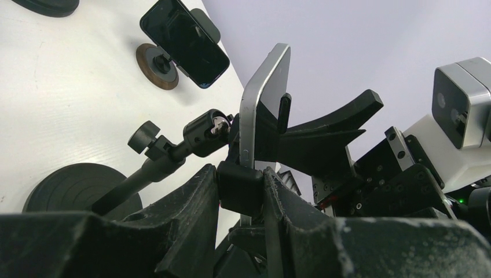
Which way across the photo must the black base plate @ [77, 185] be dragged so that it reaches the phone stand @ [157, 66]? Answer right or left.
right
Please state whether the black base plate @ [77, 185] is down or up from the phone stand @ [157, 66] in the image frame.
down
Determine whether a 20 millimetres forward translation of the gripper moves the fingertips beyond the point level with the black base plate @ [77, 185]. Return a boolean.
false
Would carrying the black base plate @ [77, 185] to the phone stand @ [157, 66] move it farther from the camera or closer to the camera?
farther
